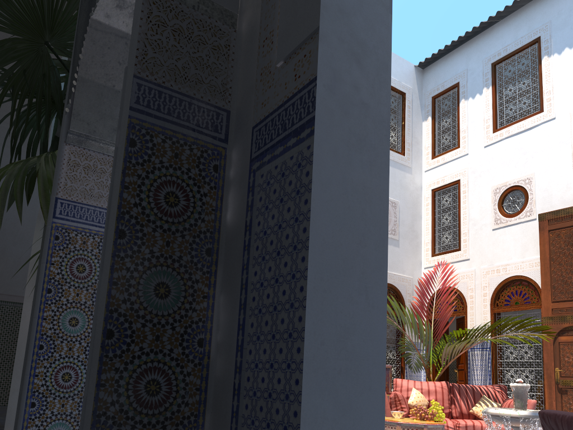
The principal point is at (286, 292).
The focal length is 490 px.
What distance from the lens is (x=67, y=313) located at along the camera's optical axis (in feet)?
6.73

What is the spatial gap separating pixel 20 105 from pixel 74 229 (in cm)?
150

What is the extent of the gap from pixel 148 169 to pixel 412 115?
663 cm

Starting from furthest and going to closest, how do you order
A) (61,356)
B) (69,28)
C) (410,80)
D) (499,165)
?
(410,80), (499,165), (69,28), (61,356)

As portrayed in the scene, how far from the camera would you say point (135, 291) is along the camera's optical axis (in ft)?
3.73

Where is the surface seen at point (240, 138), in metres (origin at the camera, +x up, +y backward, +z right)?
(0.41, -1.29, -0.12)

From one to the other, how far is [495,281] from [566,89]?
2231 mm

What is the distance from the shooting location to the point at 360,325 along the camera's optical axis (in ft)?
2.29

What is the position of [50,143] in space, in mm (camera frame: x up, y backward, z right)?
(1254, -4115, -1985)

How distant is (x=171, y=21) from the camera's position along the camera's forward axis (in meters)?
1.27

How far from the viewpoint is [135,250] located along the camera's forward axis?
115 cm

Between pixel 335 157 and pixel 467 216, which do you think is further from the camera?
pixel 467 216

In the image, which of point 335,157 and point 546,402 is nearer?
point 335,157

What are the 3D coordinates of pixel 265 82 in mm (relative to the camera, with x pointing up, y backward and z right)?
(509, -1186, -51)

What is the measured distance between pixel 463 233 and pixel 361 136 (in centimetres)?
595

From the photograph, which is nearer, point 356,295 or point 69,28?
point 356,295

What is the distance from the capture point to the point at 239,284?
118 centimetres

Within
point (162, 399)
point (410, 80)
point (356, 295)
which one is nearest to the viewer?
point (356, 295)

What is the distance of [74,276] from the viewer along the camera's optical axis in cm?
208

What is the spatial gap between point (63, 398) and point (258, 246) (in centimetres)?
135

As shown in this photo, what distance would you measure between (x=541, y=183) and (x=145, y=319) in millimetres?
5540

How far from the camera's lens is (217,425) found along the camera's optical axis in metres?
1.17

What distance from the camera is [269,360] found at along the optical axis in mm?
988
